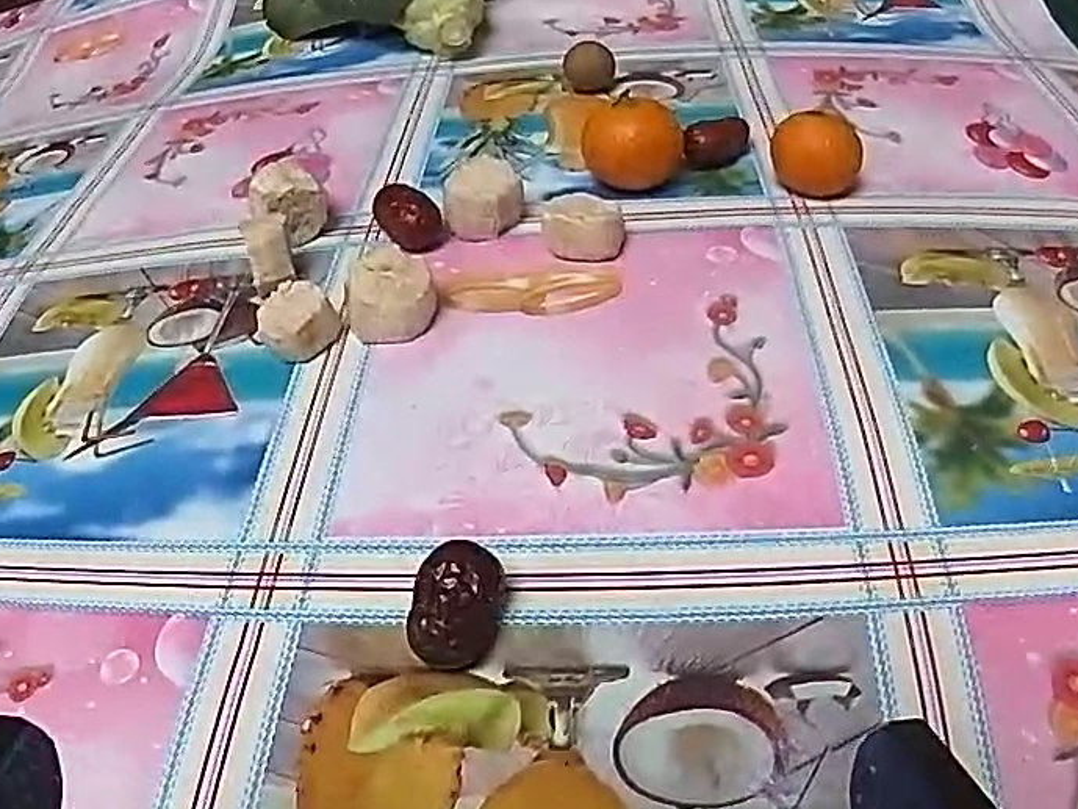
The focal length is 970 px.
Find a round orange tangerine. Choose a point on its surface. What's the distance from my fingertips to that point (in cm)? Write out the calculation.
Where the fingertips would meet: pixel (457, 712), depth ≈ 12.9 cm
Round orange tangerine: pixel (629, 136), depth ≈ 30.8 cm
Ahead = object depth - fingertip depth = 30.8 - 12.9 = 17.9 cm
Right of the fingertips ≈ 5.9 cm
Down from the fingertips ≈ -14.0 cm
Straight-line distance = √(ahead² + right² + down²) = √(17.9² + 5.9² + (-14.0)²) = 23.5 cm
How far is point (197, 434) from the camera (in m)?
0.265
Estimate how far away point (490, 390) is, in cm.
25.8
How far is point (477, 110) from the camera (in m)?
0.390
